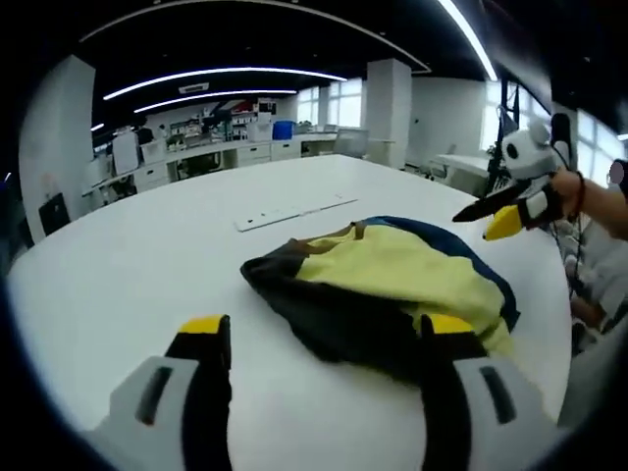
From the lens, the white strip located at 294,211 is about 437mm away.
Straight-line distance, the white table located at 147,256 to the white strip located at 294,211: 320mm.
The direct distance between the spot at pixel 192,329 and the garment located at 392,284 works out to 161mm.
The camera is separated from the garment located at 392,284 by 177mm.
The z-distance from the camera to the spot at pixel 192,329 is 83mm.
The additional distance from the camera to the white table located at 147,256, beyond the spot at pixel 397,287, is 106mm.
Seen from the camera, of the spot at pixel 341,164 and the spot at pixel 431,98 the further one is the spot at pixel 431,98.
